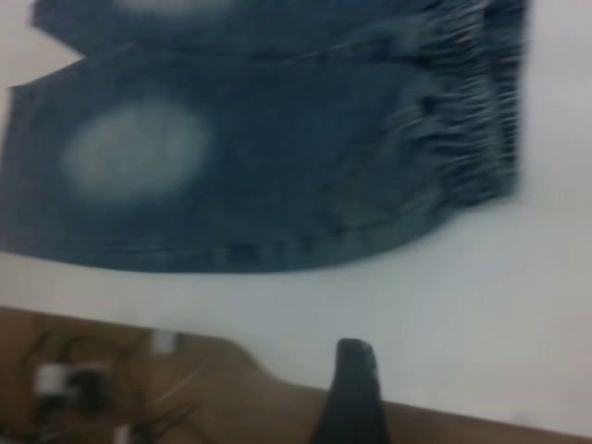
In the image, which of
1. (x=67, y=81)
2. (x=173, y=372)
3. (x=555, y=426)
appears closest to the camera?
(x=555, y=426)

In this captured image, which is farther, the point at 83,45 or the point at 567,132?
the point at 83,45

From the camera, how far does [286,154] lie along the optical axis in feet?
1.538

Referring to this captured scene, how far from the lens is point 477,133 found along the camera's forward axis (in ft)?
1.328

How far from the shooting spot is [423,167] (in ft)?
1.364

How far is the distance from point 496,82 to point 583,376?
8.26 inches

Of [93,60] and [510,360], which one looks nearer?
[510,360]

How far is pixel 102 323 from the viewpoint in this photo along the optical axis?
1.647 ft

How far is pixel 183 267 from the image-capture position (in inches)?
18.96

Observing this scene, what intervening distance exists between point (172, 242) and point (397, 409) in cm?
23.3

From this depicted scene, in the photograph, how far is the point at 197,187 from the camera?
0.498 meters

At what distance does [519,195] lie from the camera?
391 mm

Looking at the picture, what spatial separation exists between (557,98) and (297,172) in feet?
0.646

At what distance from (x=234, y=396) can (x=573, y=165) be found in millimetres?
295

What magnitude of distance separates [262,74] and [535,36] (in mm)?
221

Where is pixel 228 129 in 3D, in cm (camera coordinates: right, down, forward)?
(-5.6, -8.7, 50.0)

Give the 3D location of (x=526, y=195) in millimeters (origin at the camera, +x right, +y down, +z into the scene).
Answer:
(161, -22, 389)

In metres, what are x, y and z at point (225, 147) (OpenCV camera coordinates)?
(-0.058, -0.070, 0.496)

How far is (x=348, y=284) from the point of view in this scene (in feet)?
1.386

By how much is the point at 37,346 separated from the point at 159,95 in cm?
26.1

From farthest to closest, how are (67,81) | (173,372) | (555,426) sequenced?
(67,81) → (173,372) → (555,426)

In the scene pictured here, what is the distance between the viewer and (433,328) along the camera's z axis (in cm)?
39.1
